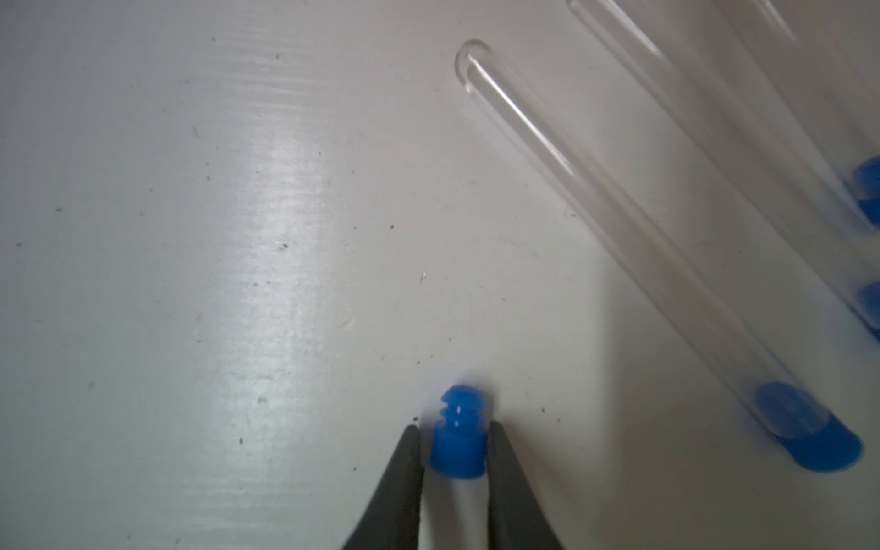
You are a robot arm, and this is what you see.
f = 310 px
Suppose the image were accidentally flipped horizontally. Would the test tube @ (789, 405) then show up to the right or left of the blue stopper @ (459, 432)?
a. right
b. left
b
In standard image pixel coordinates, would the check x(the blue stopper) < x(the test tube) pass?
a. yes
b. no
a
